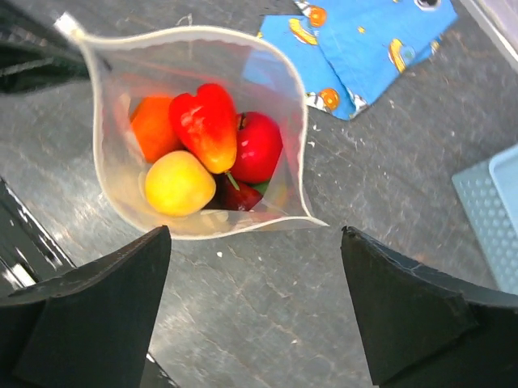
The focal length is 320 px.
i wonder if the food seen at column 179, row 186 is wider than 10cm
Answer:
No.
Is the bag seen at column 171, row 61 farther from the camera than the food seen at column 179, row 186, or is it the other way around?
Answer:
The food.
